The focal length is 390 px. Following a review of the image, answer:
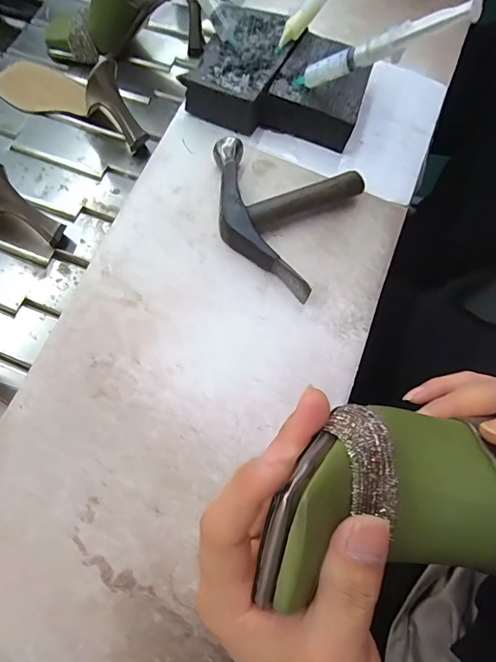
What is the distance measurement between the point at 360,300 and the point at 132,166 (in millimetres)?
309

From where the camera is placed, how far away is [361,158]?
1.457 ft

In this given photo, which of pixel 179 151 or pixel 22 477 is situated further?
pixel 179 151

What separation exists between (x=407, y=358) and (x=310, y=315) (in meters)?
0.245

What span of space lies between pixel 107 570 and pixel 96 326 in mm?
192

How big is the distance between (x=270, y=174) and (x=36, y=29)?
1.436 feet

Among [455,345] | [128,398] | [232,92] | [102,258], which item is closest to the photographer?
[128,398]

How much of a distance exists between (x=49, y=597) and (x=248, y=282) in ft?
0.963

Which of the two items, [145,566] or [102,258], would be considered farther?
[102,258]

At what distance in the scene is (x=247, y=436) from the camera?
12.10 inches

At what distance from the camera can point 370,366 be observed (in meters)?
0.545

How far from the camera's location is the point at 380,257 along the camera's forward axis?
0.395 meters

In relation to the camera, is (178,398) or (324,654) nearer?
(324,654)

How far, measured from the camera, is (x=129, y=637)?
0.738ft

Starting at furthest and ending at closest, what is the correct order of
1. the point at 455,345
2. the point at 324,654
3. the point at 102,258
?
the point at 455,345 > the point at 102,258 > the point at 324,654

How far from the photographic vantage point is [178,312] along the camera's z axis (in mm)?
343

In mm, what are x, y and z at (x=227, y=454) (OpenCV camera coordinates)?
(-17, 98, 298)

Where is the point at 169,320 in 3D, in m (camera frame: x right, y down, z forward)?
(-0.070, -0.006, 0.338)

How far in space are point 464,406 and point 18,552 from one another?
31.2cm

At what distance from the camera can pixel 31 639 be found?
0.213 m

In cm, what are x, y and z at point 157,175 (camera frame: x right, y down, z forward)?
(-9.4, -14.6, 40.6)

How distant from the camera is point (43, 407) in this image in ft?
0.943

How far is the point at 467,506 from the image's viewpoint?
198 mm
